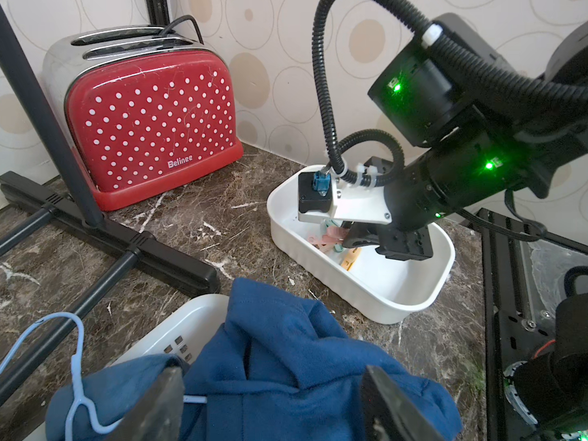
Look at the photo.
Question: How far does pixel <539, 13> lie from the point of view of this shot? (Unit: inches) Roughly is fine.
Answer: ~15 inches

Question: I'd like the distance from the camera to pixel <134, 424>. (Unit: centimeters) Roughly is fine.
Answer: ~6 centimeters

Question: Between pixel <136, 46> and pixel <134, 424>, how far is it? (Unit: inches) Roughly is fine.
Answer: ~18 inches

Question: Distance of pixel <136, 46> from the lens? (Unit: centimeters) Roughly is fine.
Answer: ~38 centimeters

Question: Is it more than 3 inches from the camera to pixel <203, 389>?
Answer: yes

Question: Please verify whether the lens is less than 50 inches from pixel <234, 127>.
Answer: yes

